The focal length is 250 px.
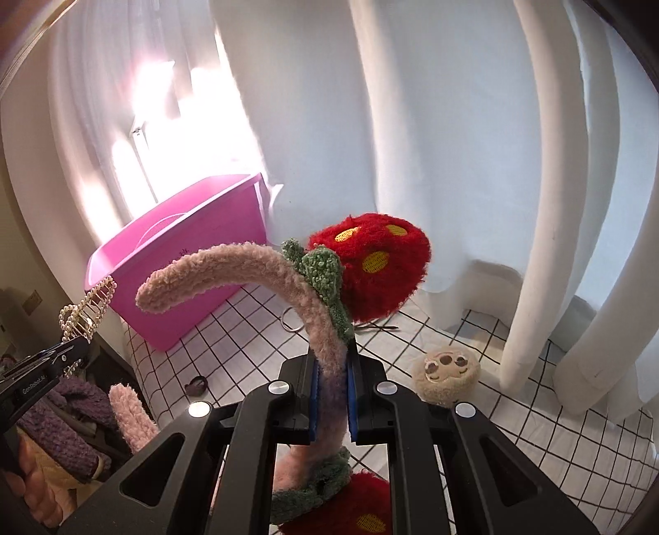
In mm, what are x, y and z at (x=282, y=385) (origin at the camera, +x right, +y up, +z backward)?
(-16, -35, -78)

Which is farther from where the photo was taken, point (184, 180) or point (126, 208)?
point (184, 180)

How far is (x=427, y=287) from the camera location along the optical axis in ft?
0.931

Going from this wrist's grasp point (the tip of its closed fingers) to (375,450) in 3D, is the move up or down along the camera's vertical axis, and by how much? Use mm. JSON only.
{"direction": "down", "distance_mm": 141}

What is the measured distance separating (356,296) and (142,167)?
753 mm

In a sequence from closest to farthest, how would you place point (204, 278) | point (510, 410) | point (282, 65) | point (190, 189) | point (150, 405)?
point (204, 278) < point (510, 410) < point (282, 65) < point (150, 405) < point (190, 189)

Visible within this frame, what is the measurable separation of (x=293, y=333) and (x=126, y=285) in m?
0.263

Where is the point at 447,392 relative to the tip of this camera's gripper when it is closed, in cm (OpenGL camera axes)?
(11.5, -7.7, -8.9)

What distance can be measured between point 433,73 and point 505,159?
0.110 m

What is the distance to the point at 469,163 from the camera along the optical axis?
0.674 ft

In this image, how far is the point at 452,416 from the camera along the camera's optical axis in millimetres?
63

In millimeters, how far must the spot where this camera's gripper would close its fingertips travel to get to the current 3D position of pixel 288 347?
232

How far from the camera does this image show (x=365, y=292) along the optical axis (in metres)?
0.106

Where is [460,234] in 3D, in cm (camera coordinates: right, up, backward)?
(14.6, 5.1, -25.7)

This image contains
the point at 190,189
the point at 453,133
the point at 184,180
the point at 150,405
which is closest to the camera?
the point at 453,133

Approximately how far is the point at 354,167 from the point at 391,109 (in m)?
0.137

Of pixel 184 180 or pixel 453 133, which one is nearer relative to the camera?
pixel 453 133

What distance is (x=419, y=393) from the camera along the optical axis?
23.7 cm

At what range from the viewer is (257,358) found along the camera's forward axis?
1.117ft

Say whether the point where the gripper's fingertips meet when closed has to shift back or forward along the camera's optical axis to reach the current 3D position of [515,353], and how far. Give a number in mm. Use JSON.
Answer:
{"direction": "forward", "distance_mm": 60}

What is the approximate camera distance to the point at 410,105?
167 millimetres

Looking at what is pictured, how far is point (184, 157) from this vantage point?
590 mm

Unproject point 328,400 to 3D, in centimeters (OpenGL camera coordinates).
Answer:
(-0.1, -4.6, -9.0)

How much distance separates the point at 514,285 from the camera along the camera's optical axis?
26.1 centimetres

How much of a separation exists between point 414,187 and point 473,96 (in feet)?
0.375

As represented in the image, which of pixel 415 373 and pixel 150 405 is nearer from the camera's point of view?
pixel 415 373

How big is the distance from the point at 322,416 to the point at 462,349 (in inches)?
8.66
